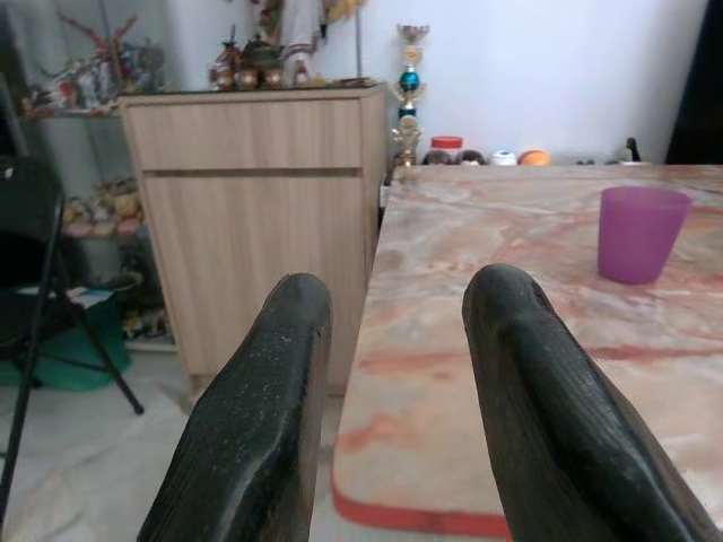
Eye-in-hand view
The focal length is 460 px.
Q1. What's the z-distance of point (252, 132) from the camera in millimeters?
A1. 1061

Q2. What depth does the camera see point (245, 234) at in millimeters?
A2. 1186

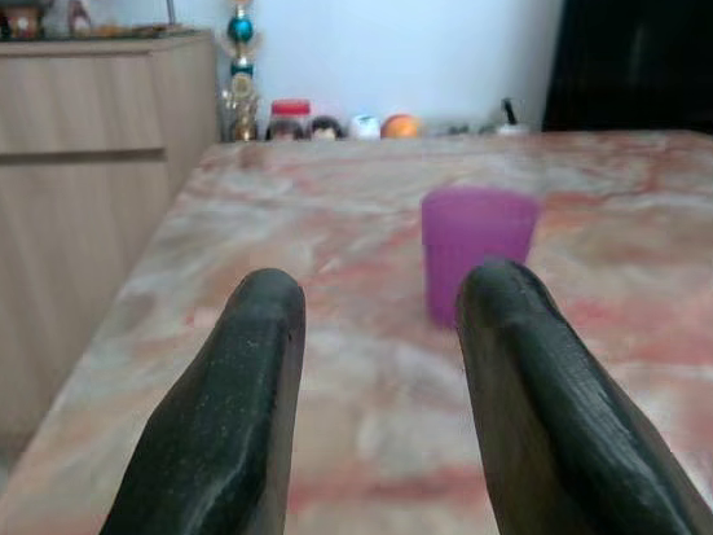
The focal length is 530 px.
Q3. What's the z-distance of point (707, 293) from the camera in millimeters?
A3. 412

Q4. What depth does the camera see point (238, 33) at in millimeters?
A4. 1327

